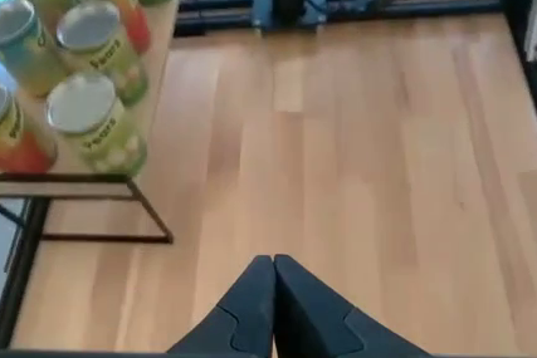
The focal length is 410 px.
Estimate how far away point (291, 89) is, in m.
0.657
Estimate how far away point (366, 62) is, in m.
0.661
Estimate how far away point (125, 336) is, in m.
0.518
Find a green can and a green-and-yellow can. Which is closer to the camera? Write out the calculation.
Green can: at (92, 34), depth: about 41.9 cm
Green-and-yellow can: at (89, 116), depth: about 36.5 cm
Depths: 36.5 < 41.9
Closer: green-and-yellow can
